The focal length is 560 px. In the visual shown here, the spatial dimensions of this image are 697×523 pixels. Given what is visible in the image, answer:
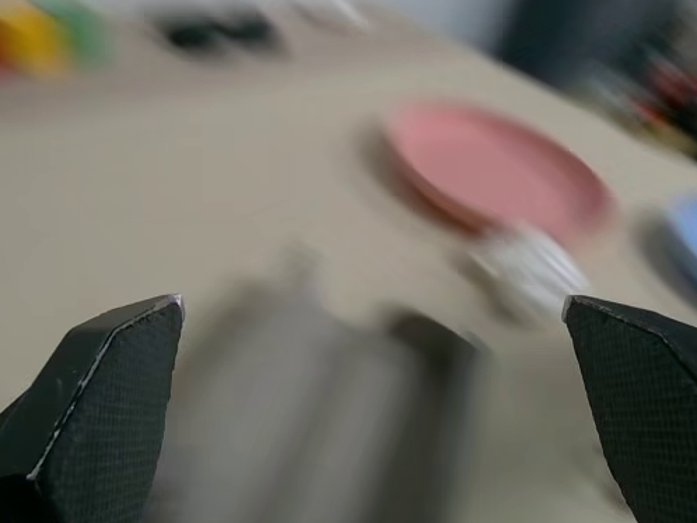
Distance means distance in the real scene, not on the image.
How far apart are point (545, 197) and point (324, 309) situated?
0.277 m

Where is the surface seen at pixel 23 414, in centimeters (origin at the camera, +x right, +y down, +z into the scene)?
(-3.7, 1.7, 6.0)

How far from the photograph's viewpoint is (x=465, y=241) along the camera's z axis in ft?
1.328

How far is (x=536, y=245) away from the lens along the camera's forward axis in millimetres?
367

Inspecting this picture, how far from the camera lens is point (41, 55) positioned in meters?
0.437

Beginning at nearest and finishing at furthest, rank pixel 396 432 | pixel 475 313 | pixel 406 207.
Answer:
pixel 396 432, pixel 475 313, pixel 406 207

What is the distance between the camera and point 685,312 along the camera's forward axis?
1.336ft

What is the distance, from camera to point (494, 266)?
1.156 ft

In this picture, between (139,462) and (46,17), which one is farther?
(46,17)

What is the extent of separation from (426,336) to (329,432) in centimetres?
8.9

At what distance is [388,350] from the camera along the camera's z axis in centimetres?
29.3

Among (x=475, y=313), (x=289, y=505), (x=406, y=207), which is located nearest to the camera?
(x=289, y=505)

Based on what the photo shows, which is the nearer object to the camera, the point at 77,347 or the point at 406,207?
the point at 77,347

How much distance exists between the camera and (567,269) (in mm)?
362

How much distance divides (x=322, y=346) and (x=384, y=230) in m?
0.130

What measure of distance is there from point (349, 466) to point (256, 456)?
0.040 metres

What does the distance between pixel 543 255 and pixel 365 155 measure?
0.179 meters

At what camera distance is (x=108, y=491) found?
0.067 meters

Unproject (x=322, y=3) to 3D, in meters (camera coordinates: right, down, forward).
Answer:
(-0.037, -0.370, 0.786)

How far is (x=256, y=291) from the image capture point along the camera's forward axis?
303 millimetres

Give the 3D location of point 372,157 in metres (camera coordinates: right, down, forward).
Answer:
(0.021, -0.089, 0.473)

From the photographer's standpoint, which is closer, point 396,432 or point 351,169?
point 396,432

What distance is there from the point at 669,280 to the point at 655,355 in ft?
1.372
